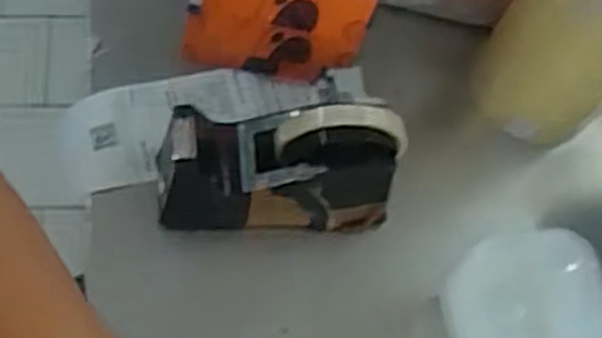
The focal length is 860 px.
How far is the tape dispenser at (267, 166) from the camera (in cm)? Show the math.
Opposite edges: (157, 166), (397, 166)
Actual span ~ 16.1 cm
Span in the image = 397 - 157 = 240 px
Distance = focal length * actual span / span in the image = 860 * 16.1 / 240 = 57.7 cm
